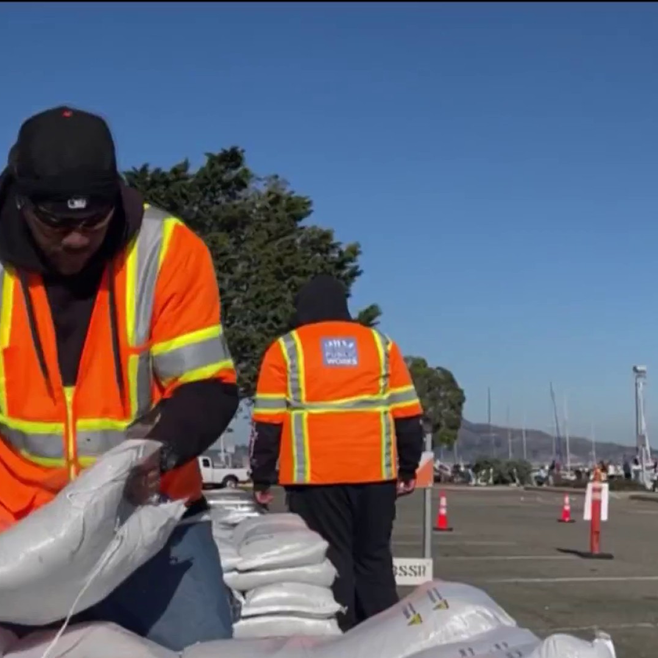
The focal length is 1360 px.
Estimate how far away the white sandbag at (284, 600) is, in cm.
434.8
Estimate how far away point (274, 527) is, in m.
4.867
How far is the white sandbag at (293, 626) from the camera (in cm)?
416.8
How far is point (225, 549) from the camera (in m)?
4.551
